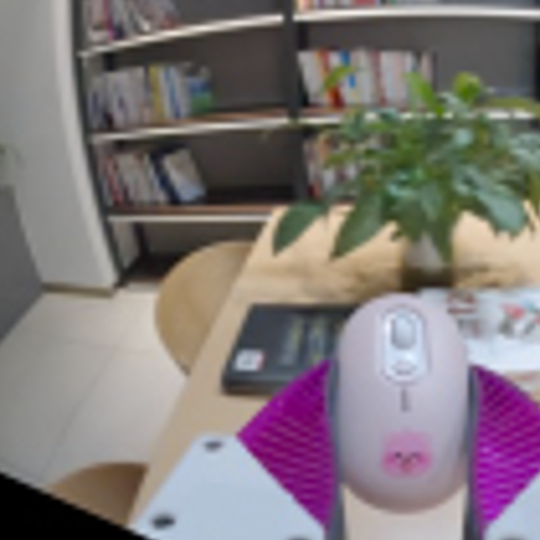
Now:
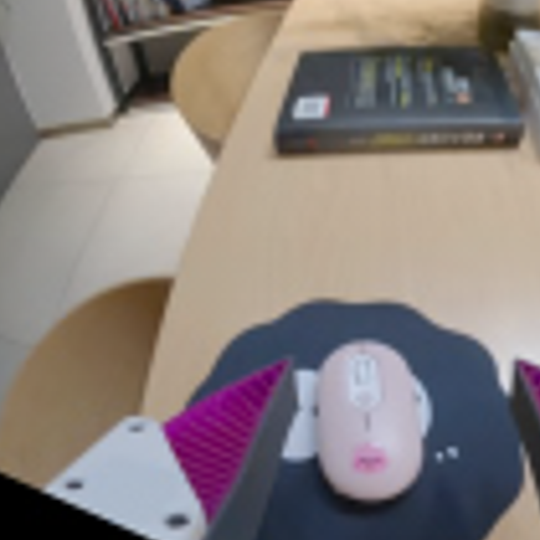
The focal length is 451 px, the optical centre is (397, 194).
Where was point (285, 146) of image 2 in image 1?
[230, 388]
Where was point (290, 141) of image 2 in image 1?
[233, 385]
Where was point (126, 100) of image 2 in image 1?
[125, 274]
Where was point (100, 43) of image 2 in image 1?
[103, 218]
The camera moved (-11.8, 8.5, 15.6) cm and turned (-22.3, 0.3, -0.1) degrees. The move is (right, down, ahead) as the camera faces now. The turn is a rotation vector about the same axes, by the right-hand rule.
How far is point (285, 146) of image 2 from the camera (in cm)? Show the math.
Same point in image 1: (230, 388)
Lens distortion: too large to triangulate
Depth by eye ≈ 43.6 cm
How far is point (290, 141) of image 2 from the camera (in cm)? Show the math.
Same point in image 1: (233, 385)
Lens distortion: too large to triangulate
Depth by eye ≈ 43.3 cm
